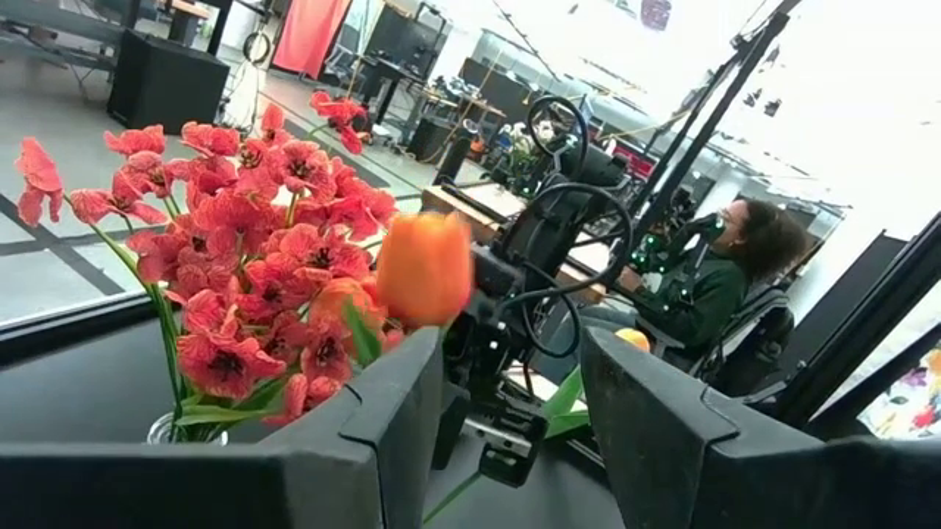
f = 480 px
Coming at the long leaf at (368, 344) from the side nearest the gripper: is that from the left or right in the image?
Right.

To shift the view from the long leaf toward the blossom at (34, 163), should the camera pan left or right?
Left.

